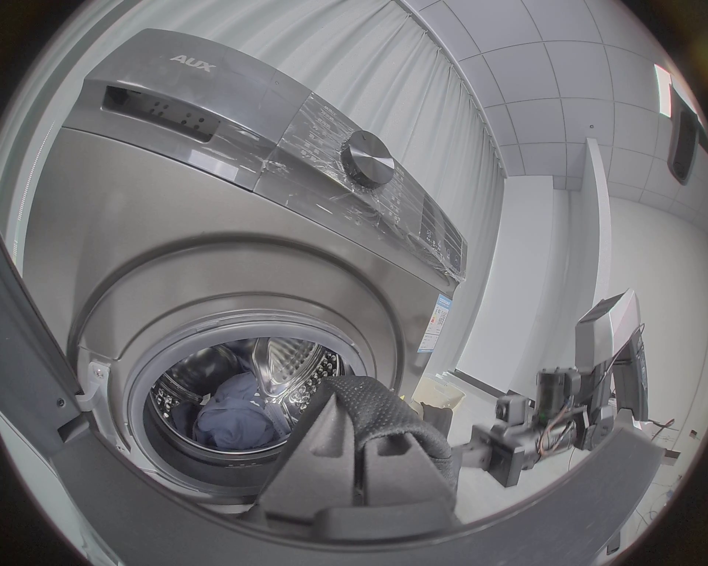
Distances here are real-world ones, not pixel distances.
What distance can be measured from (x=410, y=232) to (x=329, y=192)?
11.1cm

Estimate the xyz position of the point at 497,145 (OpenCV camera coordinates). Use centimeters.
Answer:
(176.2, -168.3, 166.7)

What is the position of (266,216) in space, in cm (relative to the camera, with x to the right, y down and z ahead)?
(-6.8, -5.2, 13.7)

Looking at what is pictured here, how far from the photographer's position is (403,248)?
23.2cm

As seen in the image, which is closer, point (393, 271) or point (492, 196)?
point (393, 271)

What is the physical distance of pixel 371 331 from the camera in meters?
0.249

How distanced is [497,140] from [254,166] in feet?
9.398

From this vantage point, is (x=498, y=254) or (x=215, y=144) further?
(x=498, y=254)

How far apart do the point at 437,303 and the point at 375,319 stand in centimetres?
13.8

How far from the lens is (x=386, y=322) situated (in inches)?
10.10

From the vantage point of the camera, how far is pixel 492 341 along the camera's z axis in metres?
1.784

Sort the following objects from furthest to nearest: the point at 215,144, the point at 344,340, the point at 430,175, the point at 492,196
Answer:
1. the point at 492,196
2. the point at 430,175
3. the point at 344,340
4. the point at 215,144

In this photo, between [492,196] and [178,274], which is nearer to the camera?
[178,274]

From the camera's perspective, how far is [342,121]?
15.6 centimetres

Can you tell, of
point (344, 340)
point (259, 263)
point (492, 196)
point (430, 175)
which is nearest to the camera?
point (259, 263)

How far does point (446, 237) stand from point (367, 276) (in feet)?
0.554

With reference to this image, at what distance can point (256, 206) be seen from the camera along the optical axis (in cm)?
13.0

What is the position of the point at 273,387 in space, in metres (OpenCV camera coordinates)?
(-0.233, 0.303, 0.488)

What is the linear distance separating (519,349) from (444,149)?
203.4 cm

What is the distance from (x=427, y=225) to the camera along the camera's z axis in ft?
0.811

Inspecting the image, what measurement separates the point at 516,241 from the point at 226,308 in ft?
8.801

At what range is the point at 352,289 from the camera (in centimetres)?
21.5

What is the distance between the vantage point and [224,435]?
0.804 feet
